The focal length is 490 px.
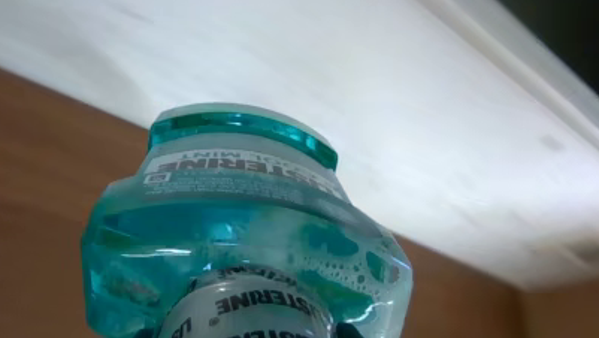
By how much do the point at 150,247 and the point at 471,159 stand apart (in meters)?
0.635

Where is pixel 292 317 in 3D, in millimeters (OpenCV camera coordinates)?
(-2, 27, 88)

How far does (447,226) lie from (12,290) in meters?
0.673

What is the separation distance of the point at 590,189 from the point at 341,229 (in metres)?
0.744

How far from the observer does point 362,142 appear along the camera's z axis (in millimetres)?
659

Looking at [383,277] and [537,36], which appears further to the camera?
[537,36]

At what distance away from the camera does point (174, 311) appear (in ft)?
0.305

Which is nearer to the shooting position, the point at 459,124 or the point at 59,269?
the point at 59,269

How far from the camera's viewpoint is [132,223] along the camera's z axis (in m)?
0.100

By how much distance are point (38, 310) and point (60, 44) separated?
0.291 m

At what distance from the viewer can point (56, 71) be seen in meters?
0.559

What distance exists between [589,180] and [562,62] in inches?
7.53

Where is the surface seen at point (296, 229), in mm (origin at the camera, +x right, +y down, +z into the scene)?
(-1, 13, 101)

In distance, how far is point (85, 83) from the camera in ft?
1.903

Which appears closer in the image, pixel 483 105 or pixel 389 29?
pixel 389 29

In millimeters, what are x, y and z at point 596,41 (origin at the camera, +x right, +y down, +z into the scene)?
(345, -149, 604)

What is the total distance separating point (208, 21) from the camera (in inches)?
19.39

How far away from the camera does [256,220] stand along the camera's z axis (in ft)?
0.327

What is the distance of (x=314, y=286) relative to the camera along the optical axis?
10.5 cm

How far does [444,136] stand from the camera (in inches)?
25.10

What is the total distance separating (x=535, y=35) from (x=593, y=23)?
6.3cm

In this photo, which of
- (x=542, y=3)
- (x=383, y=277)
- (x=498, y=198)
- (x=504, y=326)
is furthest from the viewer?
(x=504, y=326)

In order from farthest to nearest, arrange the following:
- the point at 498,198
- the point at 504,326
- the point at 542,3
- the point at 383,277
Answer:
the point at 504,326 → the point at 498,198 → the point at 542,3 → the point at 383,277
